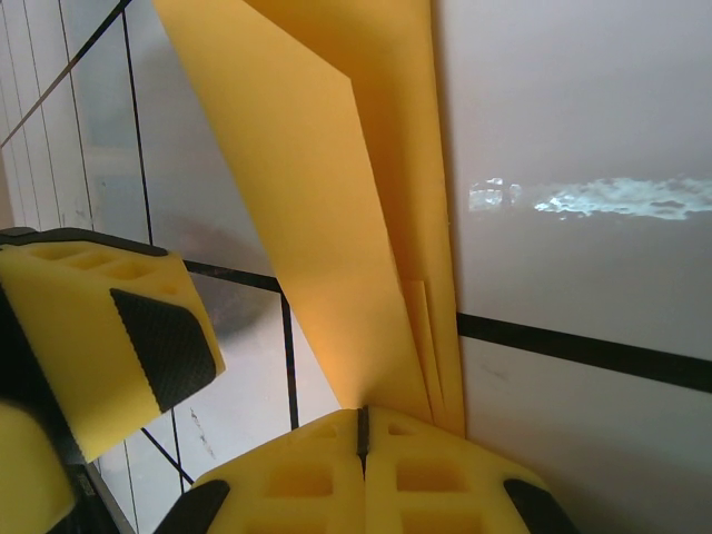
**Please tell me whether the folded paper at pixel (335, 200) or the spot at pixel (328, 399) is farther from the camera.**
spot at pixel (328, 399)

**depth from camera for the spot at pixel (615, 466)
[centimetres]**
6.1

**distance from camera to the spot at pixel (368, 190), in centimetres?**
7.3

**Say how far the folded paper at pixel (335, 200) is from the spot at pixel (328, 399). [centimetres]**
5.4

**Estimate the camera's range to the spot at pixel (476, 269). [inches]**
2.9

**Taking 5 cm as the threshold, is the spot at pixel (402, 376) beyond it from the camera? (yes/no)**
Yes.

